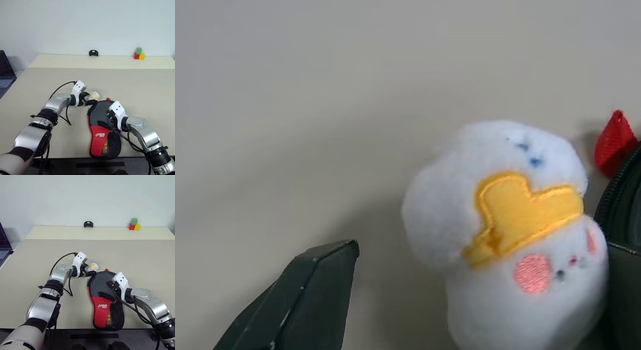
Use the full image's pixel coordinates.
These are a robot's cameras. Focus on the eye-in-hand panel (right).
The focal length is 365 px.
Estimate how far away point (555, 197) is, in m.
0.086
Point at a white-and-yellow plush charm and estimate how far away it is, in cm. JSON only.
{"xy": [508, 248], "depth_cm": 8.1}
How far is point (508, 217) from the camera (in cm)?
8.2
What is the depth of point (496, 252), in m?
0.082
